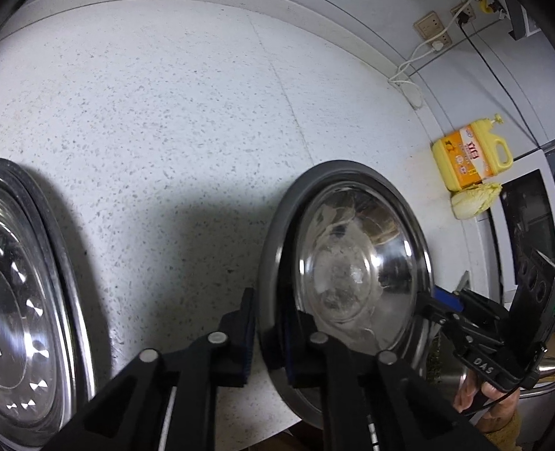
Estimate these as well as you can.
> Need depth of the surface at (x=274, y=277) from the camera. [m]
The camera is 0.098m from the surface at (x=274, y=277).
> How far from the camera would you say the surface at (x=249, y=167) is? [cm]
I'd estimate 16.3cm.
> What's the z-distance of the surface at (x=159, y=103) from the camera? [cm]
Depth: 13.9cm.
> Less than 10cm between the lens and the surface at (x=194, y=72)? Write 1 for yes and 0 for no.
0
